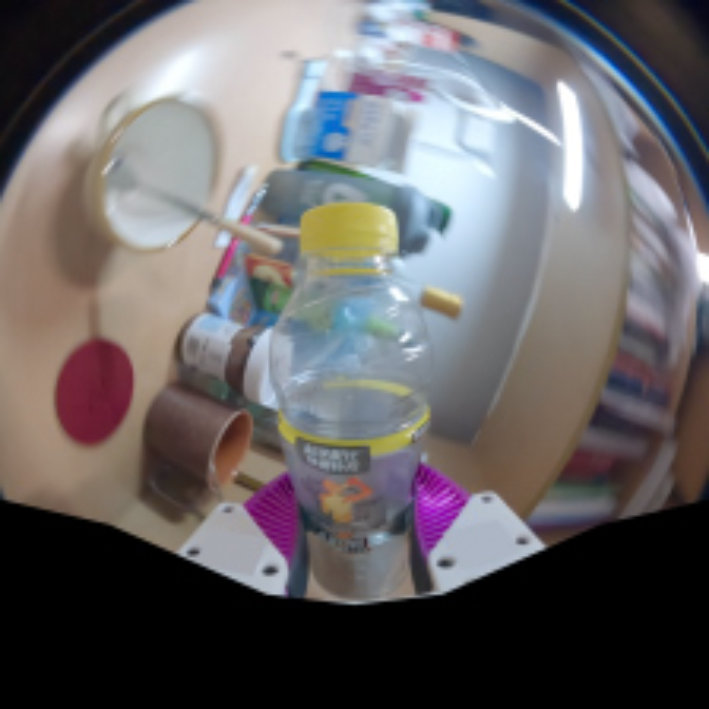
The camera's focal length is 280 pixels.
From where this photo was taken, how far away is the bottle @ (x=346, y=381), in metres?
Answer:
roughly 0.080 metres
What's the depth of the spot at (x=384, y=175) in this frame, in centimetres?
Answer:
roughly 53.8 centimetres
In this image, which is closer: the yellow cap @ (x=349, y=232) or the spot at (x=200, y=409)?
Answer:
the yellow cap @ (x=349, y=232)
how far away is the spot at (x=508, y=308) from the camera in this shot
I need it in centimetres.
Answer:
roughly 57.3 centimetres
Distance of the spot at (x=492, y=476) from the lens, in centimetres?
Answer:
roughly 41.5 centimetres
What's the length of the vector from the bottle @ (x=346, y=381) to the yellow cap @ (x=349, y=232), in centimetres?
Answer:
roughly 4.7 centimetres
